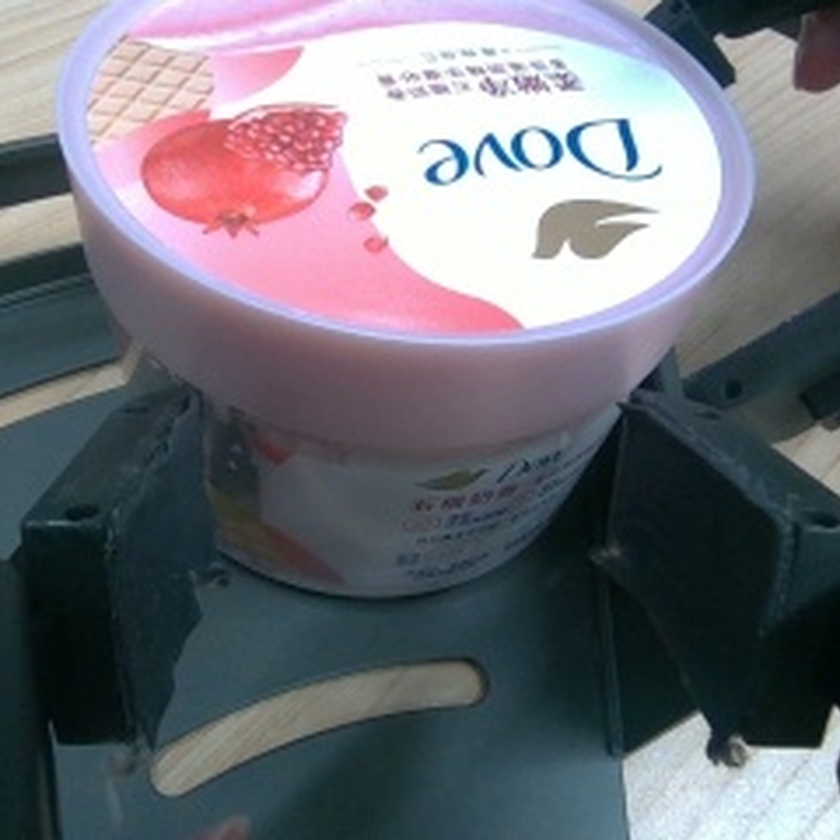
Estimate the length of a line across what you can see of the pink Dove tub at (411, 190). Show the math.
Real size ≈ 7.4 cm
Edges: (106, 297), (694, 297)
Size in pixels = 694 - 106 = 588 px
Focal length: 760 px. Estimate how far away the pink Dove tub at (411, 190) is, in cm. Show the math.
Distance = focal length * real size / size in pixels = 760 * 7.4 / 588 = 9.6 cm
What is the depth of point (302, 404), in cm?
9.1
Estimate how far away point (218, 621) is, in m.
0.134
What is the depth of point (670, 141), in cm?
10.6
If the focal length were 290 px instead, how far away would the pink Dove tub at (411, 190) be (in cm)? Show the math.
Distance = focal length * real size / size in pixels = 290 * 7.4 / 588 = 3.6 cm
